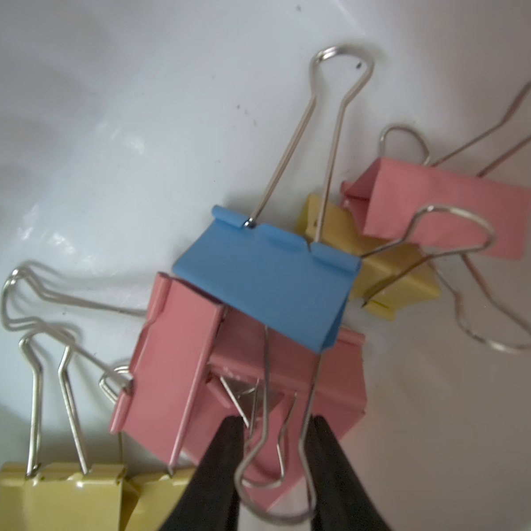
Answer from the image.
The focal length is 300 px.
- A person facing toward the camera: which side of the yellow clip near (416, 288) is the blue clip near (256, 268) on for them, left or right?
= right
- To swap the yellow clip near (416, 288) and the pink clip near (183, 317), which way should someone at the camera slide the pink clip near (183, 317), left or right?
= right
